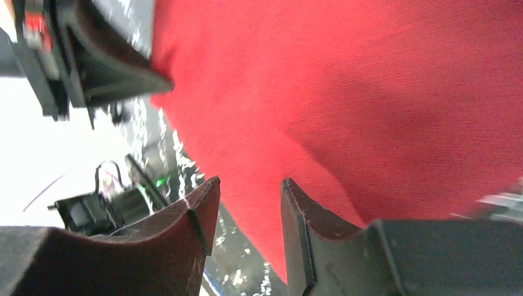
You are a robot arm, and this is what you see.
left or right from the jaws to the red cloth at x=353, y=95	right
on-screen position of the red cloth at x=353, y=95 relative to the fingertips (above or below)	above
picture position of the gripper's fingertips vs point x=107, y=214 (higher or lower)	higher
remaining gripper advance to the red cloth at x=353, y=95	2.2 cm
